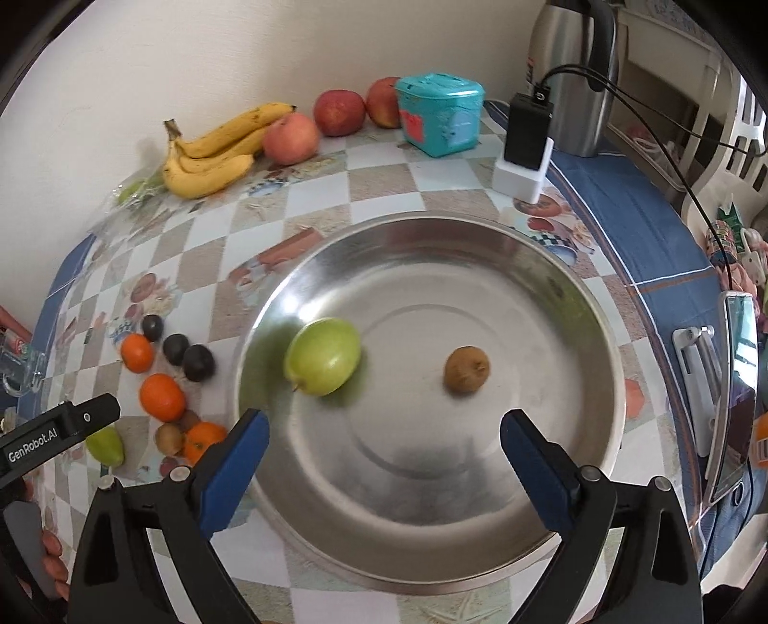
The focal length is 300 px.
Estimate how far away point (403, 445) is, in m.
0.16
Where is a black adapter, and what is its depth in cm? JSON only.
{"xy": [526, 126], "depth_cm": 18.5}
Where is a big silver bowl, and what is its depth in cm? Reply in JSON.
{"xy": [388, 477], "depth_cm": 15.6}
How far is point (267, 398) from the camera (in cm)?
17.3
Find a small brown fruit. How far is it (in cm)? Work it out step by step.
Pixel: (468, 367)
Edge pixels: (467, 346), (467, 393)
Span in the image = 393 - 346 = 47 px
Physical span: about 2.7 cm
Distance = focal length * physical span / span in the image = 300 * 2.7 / 47 = 17.2 cm
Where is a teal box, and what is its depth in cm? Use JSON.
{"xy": [441, 107], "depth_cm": 22.8}
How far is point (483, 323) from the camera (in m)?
0.19
